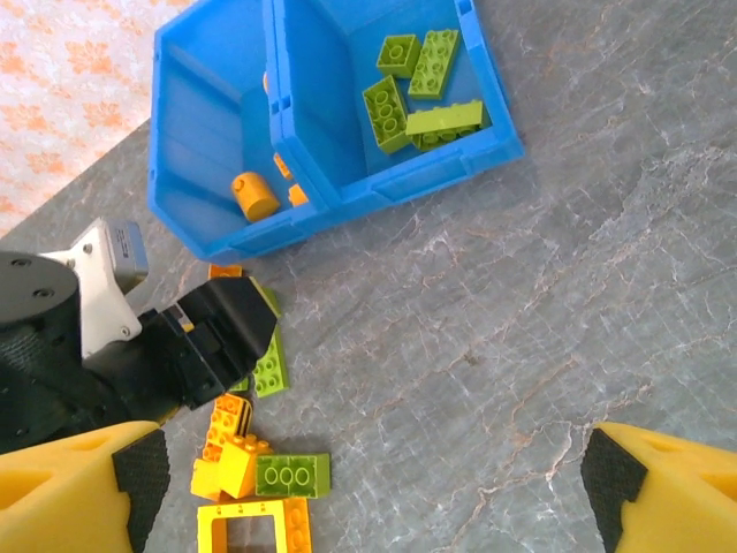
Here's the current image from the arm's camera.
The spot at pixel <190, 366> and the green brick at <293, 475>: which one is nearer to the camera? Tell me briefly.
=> Going with the spot at pixel <190, 366>.
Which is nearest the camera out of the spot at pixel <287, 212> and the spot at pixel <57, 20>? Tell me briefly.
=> The nearer one is the spot at pixel <287, 212>.
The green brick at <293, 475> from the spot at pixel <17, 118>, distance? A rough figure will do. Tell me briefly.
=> ~60 centimeters
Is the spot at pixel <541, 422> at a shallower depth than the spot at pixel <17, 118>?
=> yes
